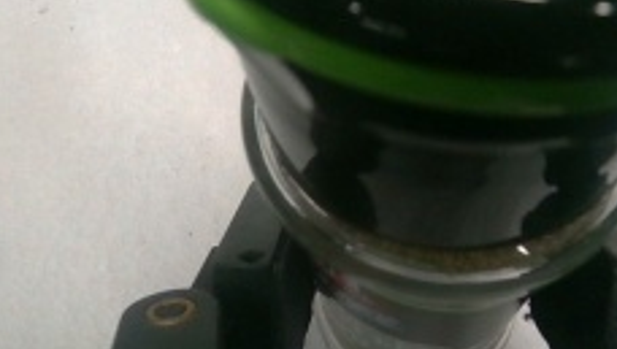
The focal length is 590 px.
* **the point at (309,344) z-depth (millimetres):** 115
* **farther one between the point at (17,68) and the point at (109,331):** point at (17,68)
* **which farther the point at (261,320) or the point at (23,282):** point at (23,282)
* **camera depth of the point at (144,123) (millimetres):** 159
